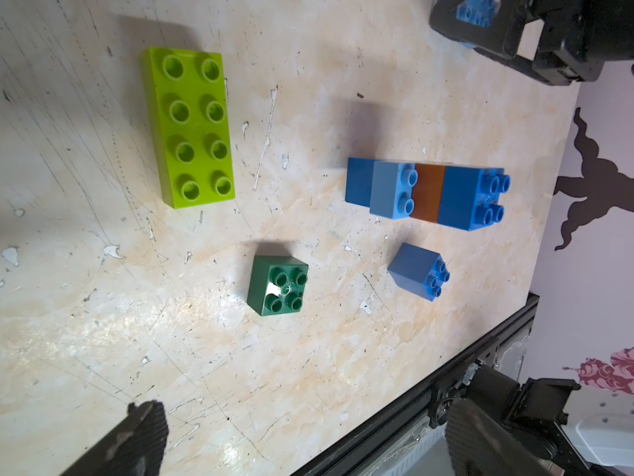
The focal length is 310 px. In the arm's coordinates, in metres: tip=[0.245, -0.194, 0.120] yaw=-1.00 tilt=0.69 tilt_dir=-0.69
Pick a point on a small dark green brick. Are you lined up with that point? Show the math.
Small dark green brick: pixel (282, 272)
Where the gripper would land if lowered vertically: (185, 295)
Error right in the picture ≈ 0.052 m
Error up in the picture ≈ 0.008 m
Picture right, in the arm's axes = (cos(yaw), sin(yaw)) = (cos(-1.00), sin(-1.00)) = (0.540, -0.841)
Picture up, in the arm's axes = (-sin(yaw), cos(yaw)) = (0.841, 0.540)
Move = error right × picture right + error up × picture up = 0.052 × (0.540, -0.841) + 0.008 × (0.841, 0.540) = (0.035, -0.039) m
Goal = tip + move = (0.245, -0.194) + (0.035, -0.039) = (0.280, -0.233) m
Distance to move = √(0.035² + (-0.039)²) = 0.052 m
Lined up (within 0.02 m)? 0.052 ≥ 0.02, so no
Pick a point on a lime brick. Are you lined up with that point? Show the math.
Lime brick: pixel (183, 75)
Where the gripper would land if lowered vertically: (185, 295)
Error right in the picture ≈ 0.001 m
Error up in the picture ≈ 0.104 m
Picture right, in the arm's axes = (cos(yaw), sin(yaw)) = (cos(-1.00), sin(-1.00)) = (0.540, -0.841)
Picture up, in the arm's axes = (-sin(yaw), cos(yaw)) = (0.841, 0.540)
Move = error right × picture right + error up × picture up = 0.001 × (0.540, -0.841) + 0.104 × (0.841, 0.540) = (0.088, 0.055) m
Goal = tip + move = (0.245, -0.194) + (0.088, 0.055) = (0.333, -0.139) m
Distance to move = √(0.088² + 0.055²) = 0.104 m
Lined up (within 0.02 m)? 0.104 ≥ 0.02, so no
